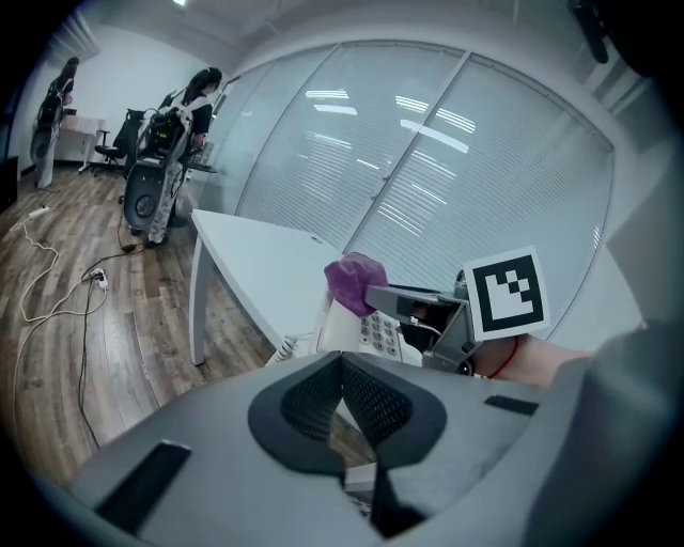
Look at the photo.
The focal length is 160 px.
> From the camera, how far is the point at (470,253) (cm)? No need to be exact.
58 cm
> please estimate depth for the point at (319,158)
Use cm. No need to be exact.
85 cm
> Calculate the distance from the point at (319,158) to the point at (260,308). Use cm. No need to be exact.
97 cm
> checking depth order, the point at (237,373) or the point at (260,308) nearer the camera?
the point at (260,308)
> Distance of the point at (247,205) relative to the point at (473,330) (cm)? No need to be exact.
150 cm
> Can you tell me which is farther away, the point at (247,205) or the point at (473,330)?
the point at (247,205)
